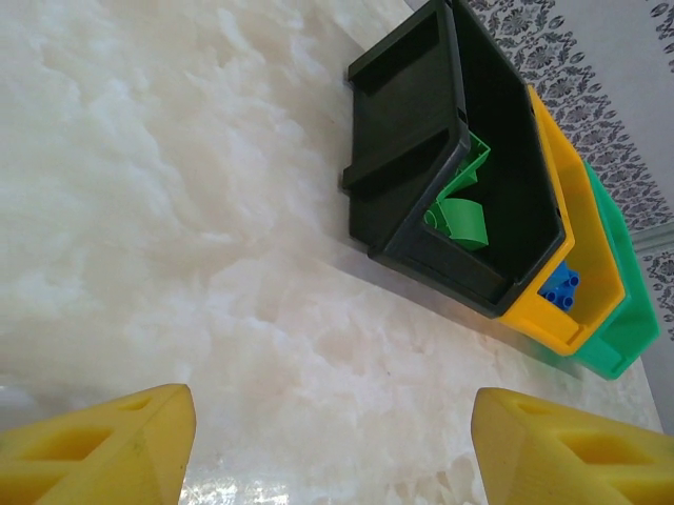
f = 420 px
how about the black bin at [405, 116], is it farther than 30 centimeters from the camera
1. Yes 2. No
2

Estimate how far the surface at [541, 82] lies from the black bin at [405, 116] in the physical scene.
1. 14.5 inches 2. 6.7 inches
1

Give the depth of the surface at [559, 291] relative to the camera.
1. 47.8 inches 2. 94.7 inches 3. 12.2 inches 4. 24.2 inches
3

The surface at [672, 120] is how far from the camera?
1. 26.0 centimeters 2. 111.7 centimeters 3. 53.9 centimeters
3

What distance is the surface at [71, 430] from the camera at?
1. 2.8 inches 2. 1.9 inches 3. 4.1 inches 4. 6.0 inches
1

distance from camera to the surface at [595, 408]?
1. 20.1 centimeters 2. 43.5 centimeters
2

